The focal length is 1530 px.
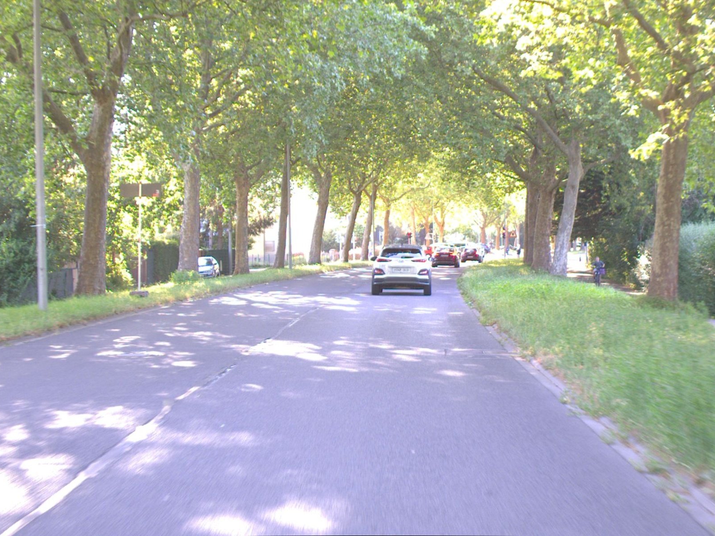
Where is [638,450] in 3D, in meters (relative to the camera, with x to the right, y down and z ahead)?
(2.08, 1.35, 11.35)

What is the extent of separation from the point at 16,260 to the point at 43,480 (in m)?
45.8

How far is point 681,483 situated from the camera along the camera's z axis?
9657 millimetres

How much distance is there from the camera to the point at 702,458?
32.4 ft

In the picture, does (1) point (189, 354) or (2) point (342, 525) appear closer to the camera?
(2) point (342, 525)

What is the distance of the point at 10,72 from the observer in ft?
138

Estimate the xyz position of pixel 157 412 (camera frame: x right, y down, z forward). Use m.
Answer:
(-1.75, 1.26, 13.47)

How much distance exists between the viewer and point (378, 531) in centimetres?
799

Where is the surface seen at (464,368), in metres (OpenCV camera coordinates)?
(1.30, 1.22, 18.63)

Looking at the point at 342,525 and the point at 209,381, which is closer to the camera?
the point at 342,525

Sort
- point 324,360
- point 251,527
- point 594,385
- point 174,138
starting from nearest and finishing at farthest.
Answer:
point 251,527
point 594,385
point 324,360
point 174,138

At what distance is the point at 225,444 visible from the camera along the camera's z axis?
11.2 meters

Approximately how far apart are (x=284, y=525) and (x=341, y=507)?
0.55 meters

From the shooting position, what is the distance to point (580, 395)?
14.9 m

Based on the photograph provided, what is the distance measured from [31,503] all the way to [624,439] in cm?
488

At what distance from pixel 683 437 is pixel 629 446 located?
1.45 meters

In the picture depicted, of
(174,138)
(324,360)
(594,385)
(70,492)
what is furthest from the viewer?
(174,138)

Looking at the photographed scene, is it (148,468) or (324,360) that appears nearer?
(148,468)

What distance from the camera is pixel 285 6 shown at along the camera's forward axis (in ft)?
129

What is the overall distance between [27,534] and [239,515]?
1203 mm

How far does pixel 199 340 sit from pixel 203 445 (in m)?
12.0

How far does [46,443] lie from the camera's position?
11424mm

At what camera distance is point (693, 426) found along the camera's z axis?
10.0 meters
